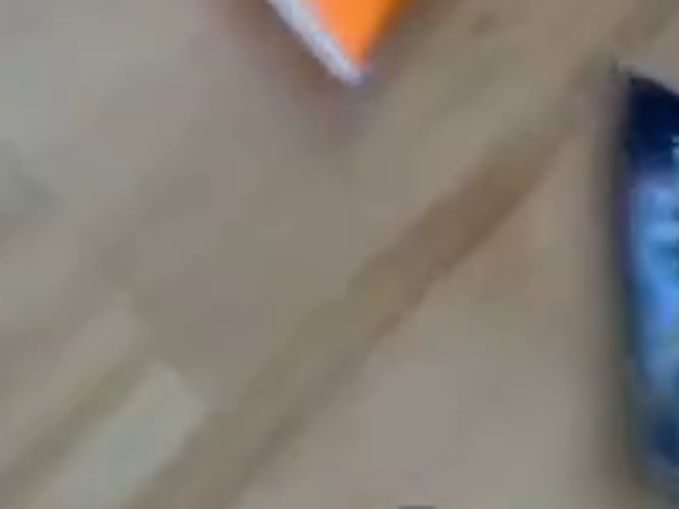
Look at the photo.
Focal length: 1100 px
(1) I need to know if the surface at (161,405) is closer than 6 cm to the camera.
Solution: No
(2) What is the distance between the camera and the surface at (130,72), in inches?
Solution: Approx. 5.2 in
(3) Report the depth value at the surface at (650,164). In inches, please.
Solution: Approx. 7.2 in
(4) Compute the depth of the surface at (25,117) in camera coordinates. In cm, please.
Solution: Approx. 12.5 cm
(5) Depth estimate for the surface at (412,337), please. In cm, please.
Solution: Approx. 15.3 cm
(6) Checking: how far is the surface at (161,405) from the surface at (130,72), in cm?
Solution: Approx. 3.8 cm
